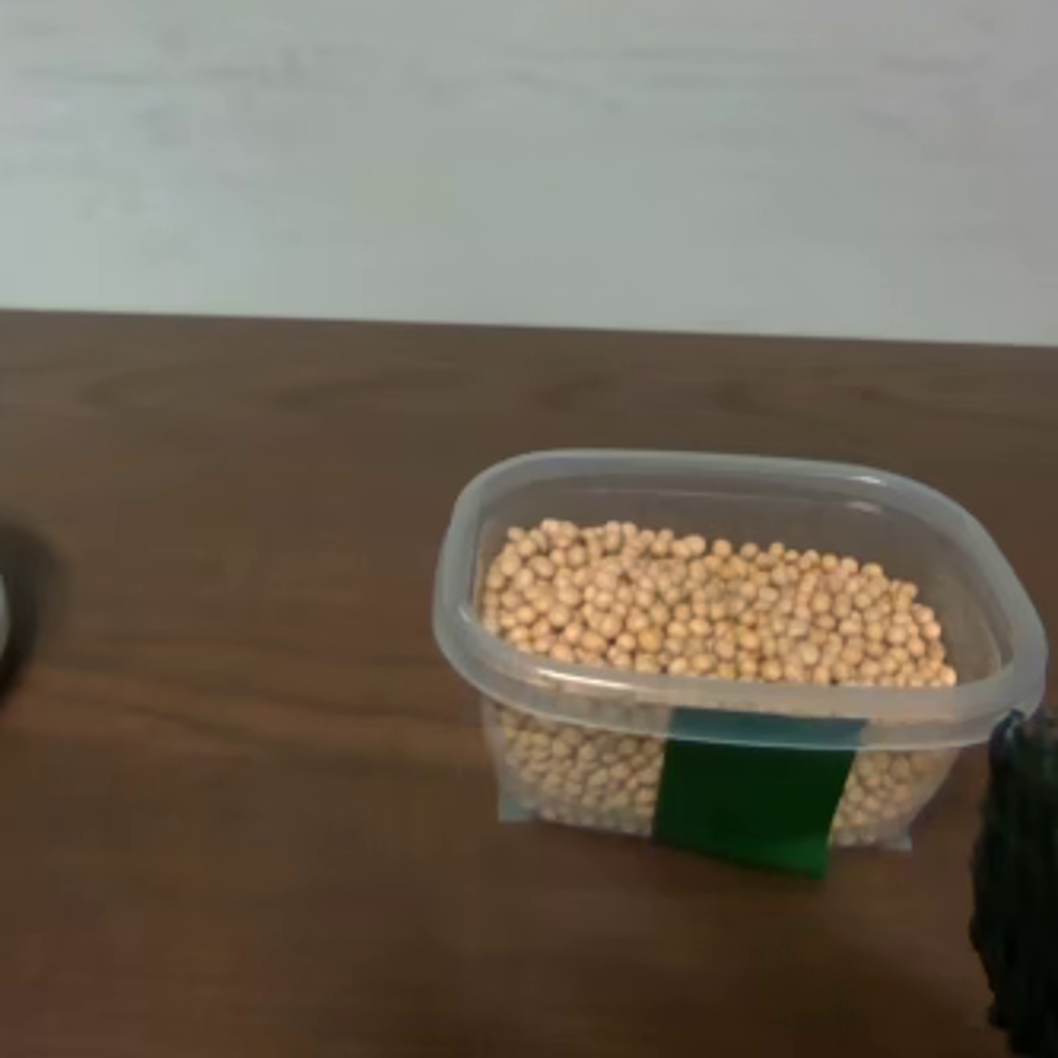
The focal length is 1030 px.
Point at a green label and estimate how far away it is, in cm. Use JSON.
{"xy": [748, 792], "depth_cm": 27.0}
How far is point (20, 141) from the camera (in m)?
0.582
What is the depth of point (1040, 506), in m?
0.440
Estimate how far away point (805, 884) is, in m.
0.285
